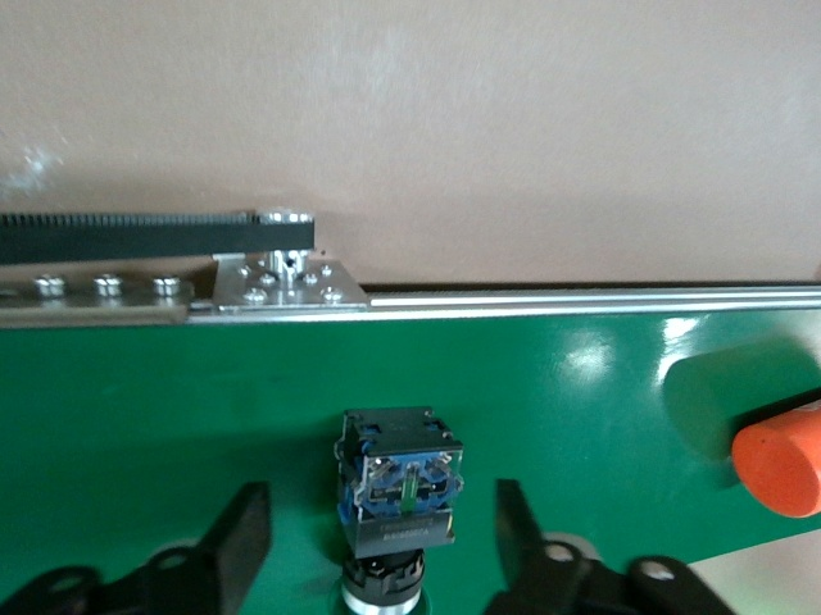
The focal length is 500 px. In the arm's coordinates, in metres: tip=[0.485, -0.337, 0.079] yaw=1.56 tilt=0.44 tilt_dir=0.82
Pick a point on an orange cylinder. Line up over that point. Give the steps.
Orange cylinder: pixel (776, 451)
Where the gripper would land: (383, 500)
Error right in the image ≈ 0.190 m
Error up in the image ≈ -0.032 m (as if seen from straight overhead; perspective puts the point's pixel above the landing spot)
Image right, in the arm's axes = (cos(yaw), sin(yaw)) = (cos(1.56), sin(1.56)) = (0.011, 1.000)
Image up, in the arm's axes = (-sin(yaw), cos(yaw)) = (-1.000, 0.011)
Move = error right × image right + error up × image up = 0.190 × (0.011, 1.000) + (-0.032) × (-1.000, 0.011) = (0.034, 0.190) m
Goal = tip + move = (0.485, -0.337) + (0.034, 0.190) = (0.519, -0.147) m
Length of the move = √(0.034² + 0.190²) = 0.193 m
Lined up before moving (within 0.02 m)? 0.193 ≥ 0.02, so no
